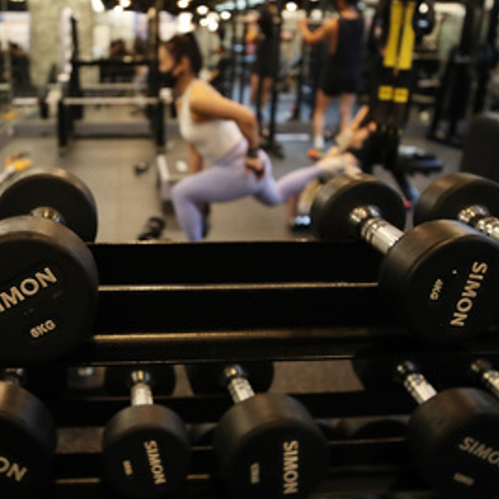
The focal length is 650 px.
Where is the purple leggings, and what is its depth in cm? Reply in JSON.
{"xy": [233, 188], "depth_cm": 326.7}
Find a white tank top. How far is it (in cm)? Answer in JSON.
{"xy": [207, 131], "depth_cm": 323.0}
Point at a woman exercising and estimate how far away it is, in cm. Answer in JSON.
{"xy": [222, 144], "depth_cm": 322.5}
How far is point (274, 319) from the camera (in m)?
1.358
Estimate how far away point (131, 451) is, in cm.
137.1
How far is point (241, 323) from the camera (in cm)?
135.2
